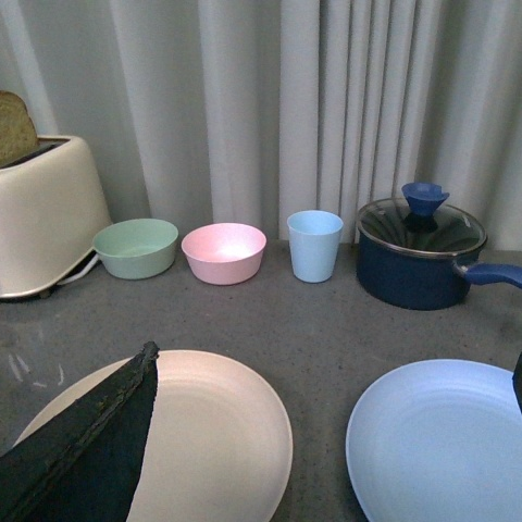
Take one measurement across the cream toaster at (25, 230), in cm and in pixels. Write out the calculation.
True size ≈ 15.5 cm
Edge pixels: (7, 167), (43, 291)
Apparent size = √((43 − 7)² + (291 − 167)²) = 129 px
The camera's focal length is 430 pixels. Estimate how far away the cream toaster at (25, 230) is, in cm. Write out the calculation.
Depth = focal length × true size / apparent size = 430 × 15.5 / 129 = 51.7 cm
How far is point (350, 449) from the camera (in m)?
0.349
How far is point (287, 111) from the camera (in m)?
0.595
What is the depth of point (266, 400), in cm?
38.4
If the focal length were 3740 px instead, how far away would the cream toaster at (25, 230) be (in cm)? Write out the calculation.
Depth = focal length × true size / apparent size = 3740 × 15.5 / 129 = 449.4 cm
